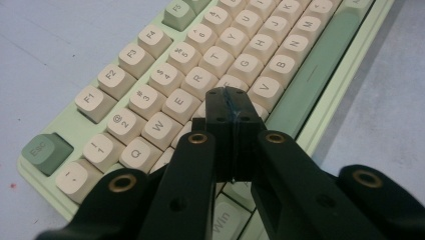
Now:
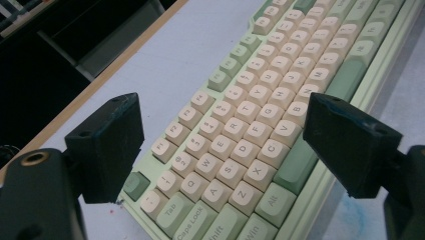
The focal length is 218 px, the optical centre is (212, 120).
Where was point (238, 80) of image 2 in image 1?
[206, 17]
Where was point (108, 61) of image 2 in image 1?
out of view
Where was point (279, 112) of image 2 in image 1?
[258, 66]
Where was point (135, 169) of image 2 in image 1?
[49, 130]
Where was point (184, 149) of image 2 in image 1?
[127, 105]
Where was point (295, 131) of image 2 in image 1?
[277, 92]
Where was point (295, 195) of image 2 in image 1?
hidden
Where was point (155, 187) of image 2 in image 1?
[81, 157]
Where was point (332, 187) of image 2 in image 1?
hidden
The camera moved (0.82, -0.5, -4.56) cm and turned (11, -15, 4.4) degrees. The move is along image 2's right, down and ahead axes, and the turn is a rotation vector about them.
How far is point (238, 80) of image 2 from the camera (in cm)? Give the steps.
Same point in image 1: (206, 17)
Lens distortion: small
With the camera's turn undone = (206, 17) rotated by (-11, 15, -4.4) degrees = (256, 62)
Disparity in x = 256 - 238 = 18 px
Pixels from centre = 256 - 212 = 44 px
Depth = (focal length * move right - pixels from centre * move ahead) / disparity = (218 * 0.82 - 44 * (-4.56)) / 18 = (178.76 - (-200.64)) / 18 = 379.4 / 18 = 21.1 cm
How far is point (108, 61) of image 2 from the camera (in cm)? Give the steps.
Same point in image 1: out of view, so can't triangulate
Depth by eye ≈ 158.6 cm
